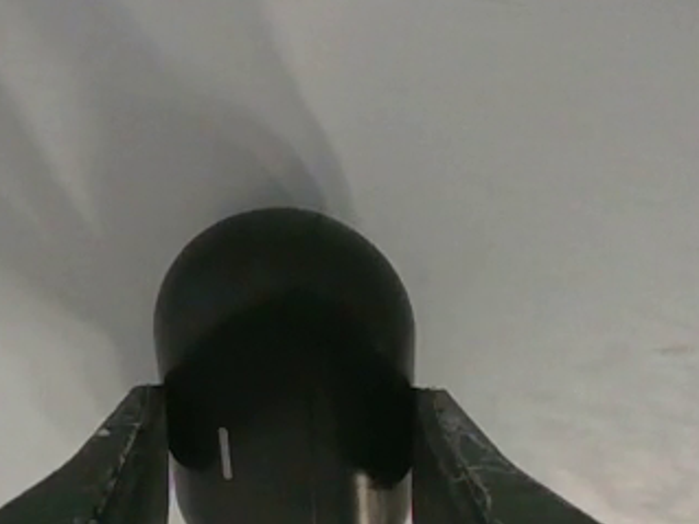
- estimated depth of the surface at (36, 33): 13.1 centimeters
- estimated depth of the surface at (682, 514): 19.1 centimeters
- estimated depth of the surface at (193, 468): 13.5 centimeters
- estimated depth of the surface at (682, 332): 16.9 centimeters
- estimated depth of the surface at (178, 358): 13.2 centimeters
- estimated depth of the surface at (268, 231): 13.3 centimeters
